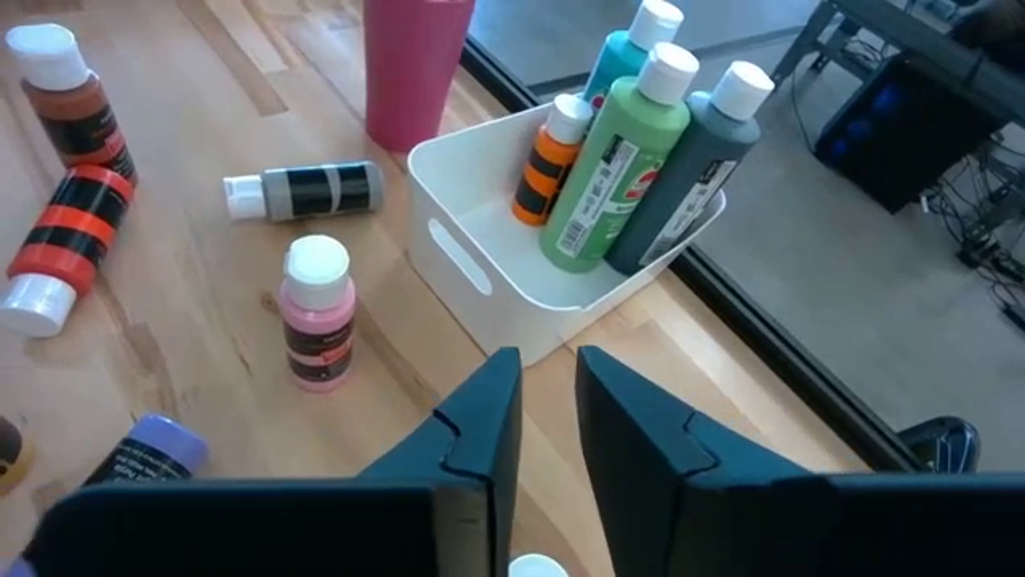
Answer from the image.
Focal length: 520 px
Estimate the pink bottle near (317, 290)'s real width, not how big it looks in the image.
roughly 3.1 cm
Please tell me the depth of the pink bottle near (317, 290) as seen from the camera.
roughly 22.0 cm
